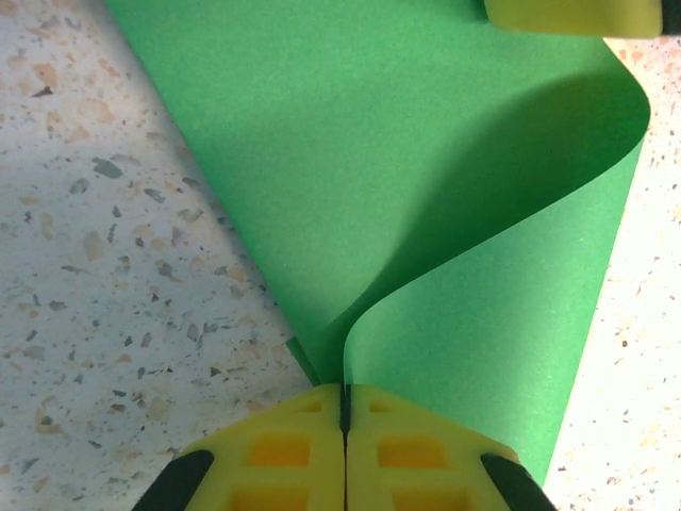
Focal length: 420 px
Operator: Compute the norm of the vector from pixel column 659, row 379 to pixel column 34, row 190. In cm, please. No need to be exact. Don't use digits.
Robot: Seventeen centimetres.
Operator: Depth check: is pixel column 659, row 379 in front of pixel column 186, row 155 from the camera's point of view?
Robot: Nope.
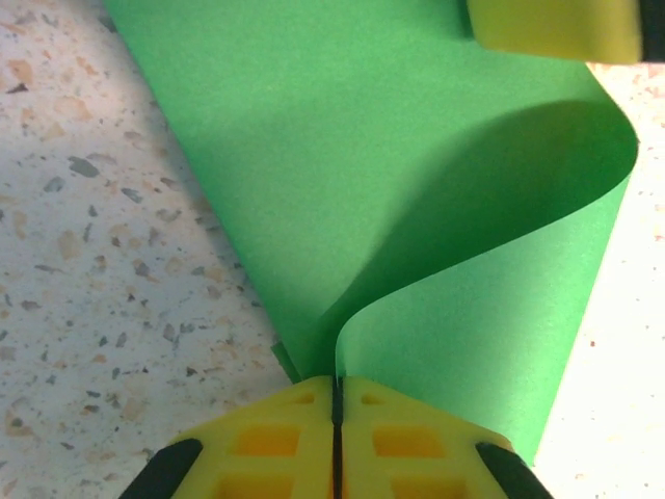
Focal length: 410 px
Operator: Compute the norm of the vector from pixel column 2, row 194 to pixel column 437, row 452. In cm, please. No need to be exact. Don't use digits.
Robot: Nine centimetres.
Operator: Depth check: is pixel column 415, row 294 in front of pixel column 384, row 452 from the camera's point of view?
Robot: Nope.
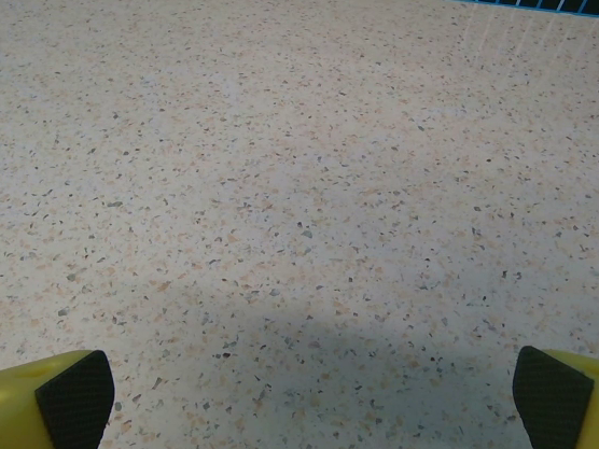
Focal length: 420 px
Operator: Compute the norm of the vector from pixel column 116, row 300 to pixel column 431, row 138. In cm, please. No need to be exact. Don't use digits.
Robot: Nineteen centimetres.
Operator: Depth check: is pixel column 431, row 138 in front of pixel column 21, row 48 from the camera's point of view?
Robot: Yep.
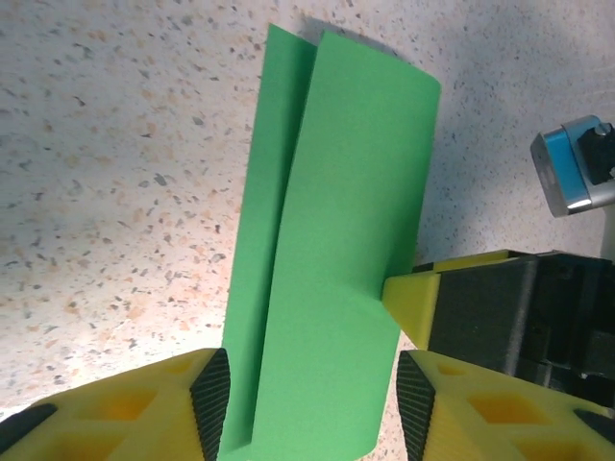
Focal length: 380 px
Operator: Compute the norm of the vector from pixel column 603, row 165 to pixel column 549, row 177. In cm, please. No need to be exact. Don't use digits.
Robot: Two centimetres.
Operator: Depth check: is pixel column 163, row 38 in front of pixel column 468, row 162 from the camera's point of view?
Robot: Yep.
